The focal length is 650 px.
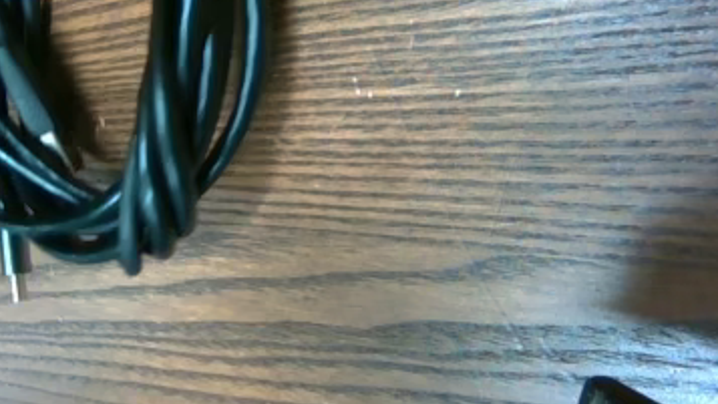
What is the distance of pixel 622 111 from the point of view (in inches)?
4.23

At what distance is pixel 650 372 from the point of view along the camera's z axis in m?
0.120

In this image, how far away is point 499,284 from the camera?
0.419 feet

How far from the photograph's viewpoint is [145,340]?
19.1 cm

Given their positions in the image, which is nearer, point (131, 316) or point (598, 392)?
point (598, 392)

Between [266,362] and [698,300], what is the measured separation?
3.86 inches

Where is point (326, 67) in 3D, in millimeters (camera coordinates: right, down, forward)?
(-7, -27, 130)

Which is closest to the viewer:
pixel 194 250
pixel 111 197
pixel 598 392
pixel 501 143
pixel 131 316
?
pixel 598 392

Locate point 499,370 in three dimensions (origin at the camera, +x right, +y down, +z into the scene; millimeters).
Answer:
(27, 33, 134)

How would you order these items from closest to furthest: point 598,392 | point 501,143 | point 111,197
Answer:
1. point 598,392
2. point 501,143
3. point 111,197

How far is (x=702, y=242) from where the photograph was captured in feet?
0.357

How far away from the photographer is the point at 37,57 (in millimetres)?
166

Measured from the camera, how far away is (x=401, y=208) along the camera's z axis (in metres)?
0.133

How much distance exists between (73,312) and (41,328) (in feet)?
0.083

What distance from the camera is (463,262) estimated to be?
0.426 ft

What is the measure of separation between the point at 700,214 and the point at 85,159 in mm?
148

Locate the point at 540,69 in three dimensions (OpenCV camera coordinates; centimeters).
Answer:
(2.9, -2.2, 11.1)

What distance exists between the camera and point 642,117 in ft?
0.349

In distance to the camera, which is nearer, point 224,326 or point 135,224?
point 135,224

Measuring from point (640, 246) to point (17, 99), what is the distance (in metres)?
0.142

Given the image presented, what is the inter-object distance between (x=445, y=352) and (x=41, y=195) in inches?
4.33

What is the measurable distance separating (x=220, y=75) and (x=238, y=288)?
0.059m

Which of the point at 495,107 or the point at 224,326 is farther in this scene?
the point at 224,326
